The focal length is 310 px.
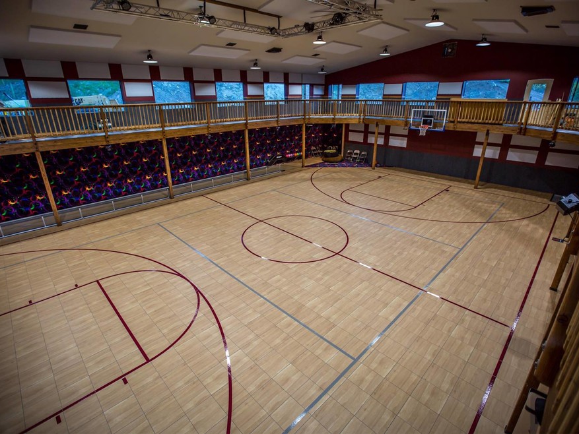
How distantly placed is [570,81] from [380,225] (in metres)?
9.68

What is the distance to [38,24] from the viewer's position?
8.87 m

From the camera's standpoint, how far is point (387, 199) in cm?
1183

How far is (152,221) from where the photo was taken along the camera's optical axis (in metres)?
10.1

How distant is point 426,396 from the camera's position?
4.25 m

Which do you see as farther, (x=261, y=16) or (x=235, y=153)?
(x=235, y=153)

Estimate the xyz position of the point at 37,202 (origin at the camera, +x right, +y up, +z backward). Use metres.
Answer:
(-8.11, 0.46, -9.93)

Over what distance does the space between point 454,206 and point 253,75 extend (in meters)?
13.7

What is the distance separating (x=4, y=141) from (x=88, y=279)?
510 centimetres

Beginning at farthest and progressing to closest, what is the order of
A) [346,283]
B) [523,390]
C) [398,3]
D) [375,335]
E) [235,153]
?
[235,153] > [398,3] > [346,283] > [375,335] > [523,390]

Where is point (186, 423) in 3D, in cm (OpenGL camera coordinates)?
(-132, -265, -395)

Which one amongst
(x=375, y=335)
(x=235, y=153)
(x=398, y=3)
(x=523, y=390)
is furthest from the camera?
(x=235, y=153)

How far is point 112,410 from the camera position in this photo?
13.6 ft

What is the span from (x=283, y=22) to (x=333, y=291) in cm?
1038

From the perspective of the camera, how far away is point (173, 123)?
38.3ft

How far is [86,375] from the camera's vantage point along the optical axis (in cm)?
467

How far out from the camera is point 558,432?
1.43m

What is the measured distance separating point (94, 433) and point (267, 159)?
13.9m

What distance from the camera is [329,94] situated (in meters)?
22.1

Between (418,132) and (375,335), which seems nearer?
(375,335)

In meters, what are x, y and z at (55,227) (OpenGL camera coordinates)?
(-7.29, -0.32, -9.59)

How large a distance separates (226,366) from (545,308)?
19.8 feet

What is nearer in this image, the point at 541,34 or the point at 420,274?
the point at 420,274
